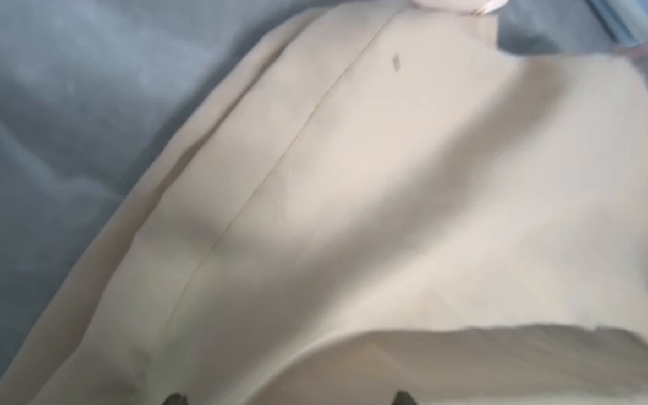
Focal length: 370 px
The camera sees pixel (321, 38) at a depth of 14.3 cm.
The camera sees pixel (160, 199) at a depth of 11.1 cm.
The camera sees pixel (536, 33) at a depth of 28.4 cm.
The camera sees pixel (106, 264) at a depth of 10.2 cm.
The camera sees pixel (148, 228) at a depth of 10.7 cm.
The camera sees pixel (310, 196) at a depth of 13.2 cm.
